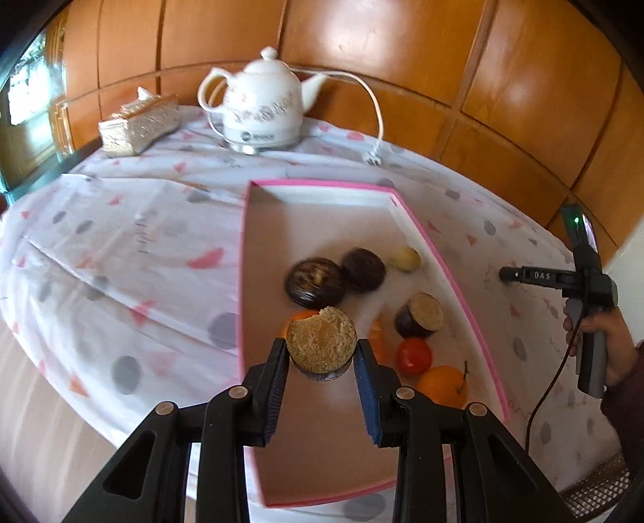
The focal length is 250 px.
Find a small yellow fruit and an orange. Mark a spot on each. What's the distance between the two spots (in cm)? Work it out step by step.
Small yellow fruit: pixel (405, 259), depth: about 23.4 cm
Orange: pixel (442, 384), depth: about 14.0 cm
Difference in the image plane: about 9.0 cm
Depth difference = 23.4 - 14.0 = 9.4 cm
Distance = sqrt(difference in the image plane^2 + depth difference^2) = sqrt(9.0^2 + 9.4^2) = 13.0 cm
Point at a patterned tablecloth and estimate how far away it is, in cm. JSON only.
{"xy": [133, 241], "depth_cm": 21.5}
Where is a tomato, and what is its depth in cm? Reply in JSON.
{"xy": [413, 355], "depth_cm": 16.3}
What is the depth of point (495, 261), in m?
0.319
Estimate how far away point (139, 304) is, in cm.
17.1
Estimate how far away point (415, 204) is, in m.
0.349
